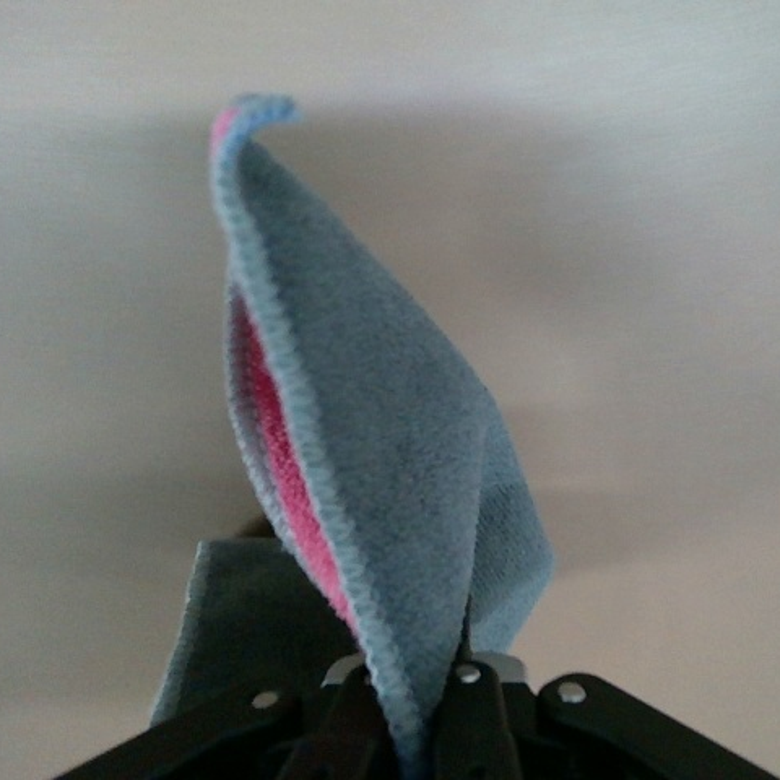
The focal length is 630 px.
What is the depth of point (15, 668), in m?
0.282
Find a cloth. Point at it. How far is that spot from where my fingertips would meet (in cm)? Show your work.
Where the fingertips would meet: at (438, 621), depth ≈ 16.4 cm
Cloth: at (381, 455), depth ≈ 11.9 cm
Forward = object depth - fingertip depth = 11.9 - 16.4 = -4.5 cm
Right of the fingertips ≈ -0.8 cm
Down from the fingertips ≈ -4.8 cm
Total distance = √(forward² + right² + down²) = √((-4.5)² + (-0.8)² + (-4.8)²) = 6.6 cm
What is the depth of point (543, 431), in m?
0.233
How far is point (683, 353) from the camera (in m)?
0.221
